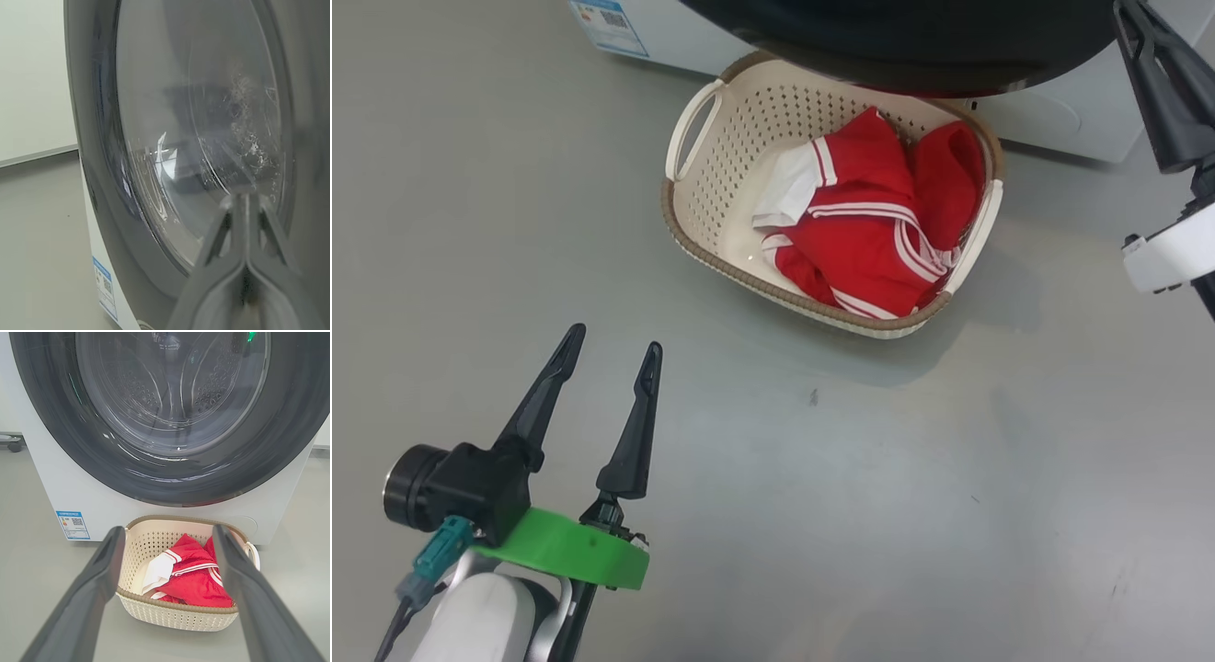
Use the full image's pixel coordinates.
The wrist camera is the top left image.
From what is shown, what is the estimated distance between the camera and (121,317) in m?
0.667

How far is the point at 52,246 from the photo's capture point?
101.3 centimetres

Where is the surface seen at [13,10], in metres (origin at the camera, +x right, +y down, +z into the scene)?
(-0.382, -0.393, 1.119)

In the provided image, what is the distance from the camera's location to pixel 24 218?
3.801 ft

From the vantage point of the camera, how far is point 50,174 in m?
1.436

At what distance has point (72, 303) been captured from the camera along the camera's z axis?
80.9 centimetres

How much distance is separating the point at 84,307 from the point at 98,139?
440 millimetres

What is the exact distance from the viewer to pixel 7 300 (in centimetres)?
83.2

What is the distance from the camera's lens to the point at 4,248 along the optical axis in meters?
1.015

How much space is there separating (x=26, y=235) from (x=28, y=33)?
53.5cm

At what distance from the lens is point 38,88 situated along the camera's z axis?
3.904ft

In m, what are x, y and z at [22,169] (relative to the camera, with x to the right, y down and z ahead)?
(-0.497, 0.021, 1.493)
